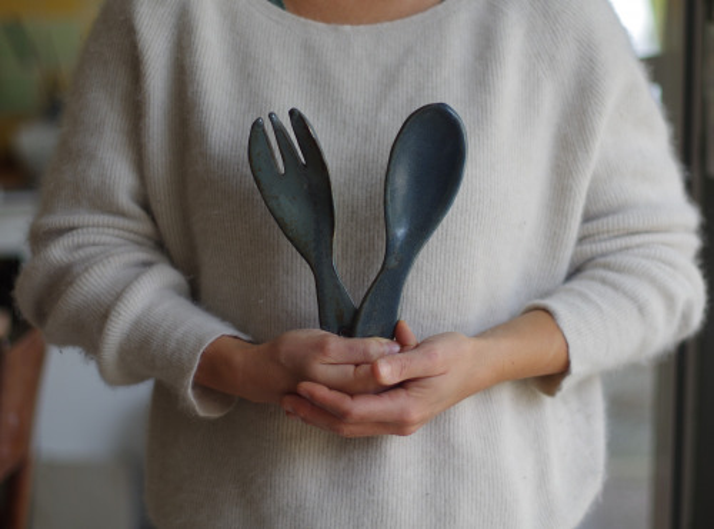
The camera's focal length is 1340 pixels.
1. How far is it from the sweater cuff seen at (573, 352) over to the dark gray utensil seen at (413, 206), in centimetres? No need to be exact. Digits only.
18
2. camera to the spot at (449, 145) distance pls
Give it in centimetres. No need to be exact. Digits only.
94
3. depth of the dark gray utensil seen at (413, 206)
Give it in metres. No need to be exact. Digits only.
0.95
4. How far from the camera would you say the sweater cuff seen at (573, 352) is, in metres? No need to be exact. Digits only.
1.02
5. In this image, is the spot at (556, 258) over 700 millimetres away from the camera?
Yes.
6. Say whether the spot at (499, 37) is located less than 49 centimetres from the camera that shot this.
No.
